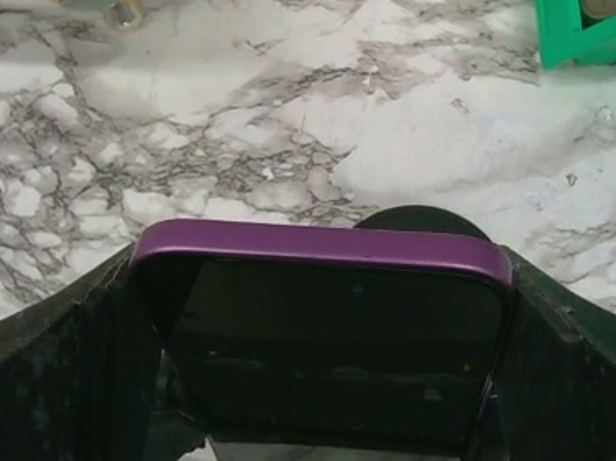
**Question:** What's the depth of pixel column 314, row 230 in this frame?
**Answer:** 11 centimeters

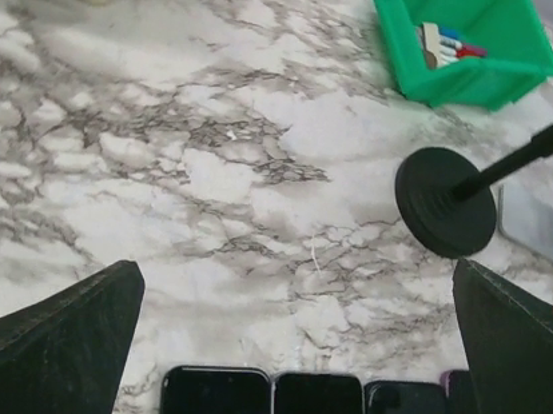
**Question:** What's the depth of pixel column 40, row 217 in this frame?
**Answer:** 35 centimeters

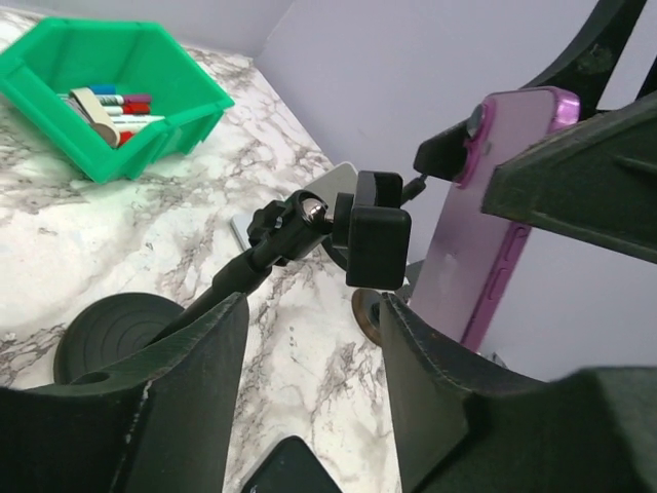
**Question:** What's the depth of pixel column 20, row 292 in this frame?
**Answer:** 27 centimeters

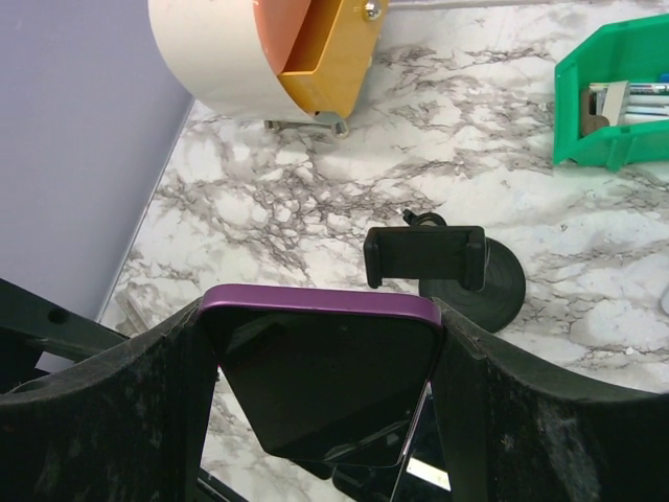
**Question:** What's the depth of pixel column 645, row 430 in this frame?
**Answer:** 4 centimeters

